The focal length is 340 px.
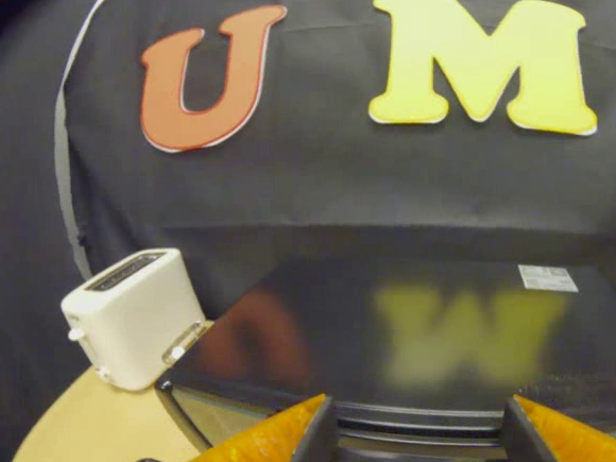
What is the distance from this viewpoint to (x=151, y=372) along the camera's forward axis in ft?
1.390

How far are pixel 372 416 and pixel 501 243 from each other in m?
0.398

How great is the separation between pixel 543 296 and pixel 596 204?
12.11 inches

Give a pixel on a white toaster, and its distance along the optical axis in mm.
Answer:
(135, 318), 417 mm

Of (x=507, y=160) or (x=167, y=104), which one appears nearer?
(x=507, y=160)

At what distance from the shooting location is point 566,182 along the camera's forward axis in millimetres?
381

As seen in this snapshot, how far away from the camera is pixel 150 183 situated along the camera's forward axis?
61.7 cm

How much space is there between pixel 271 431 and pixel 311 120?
1.561 feet

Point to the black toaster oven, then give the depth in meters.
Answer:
(421, 335), 0.186 meters

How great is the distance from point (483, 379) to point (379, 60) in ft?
1.614

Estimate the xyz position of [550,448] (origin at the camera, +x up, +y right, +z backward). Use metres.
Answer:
(-0.080, 0.071, -0.066)

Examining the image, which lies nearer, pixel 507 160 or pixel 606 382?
pixel 606 382

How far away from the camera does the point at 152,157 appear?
1.975 feet

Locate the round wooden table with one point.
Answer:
(82, 440)

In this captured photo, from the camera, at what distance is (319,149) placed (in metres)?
0.503

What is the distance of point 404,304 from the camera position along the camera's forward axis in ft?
0.739

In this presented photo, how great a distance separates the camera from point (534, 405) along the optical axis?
99 mm

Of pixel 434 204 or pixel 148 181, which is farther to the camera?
pixel 148 181

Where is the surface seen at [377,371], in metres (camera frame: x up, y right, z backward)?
(-0.083, 0.033, -0.160)

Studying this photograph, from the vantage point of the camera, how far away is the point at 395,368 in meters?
0.160
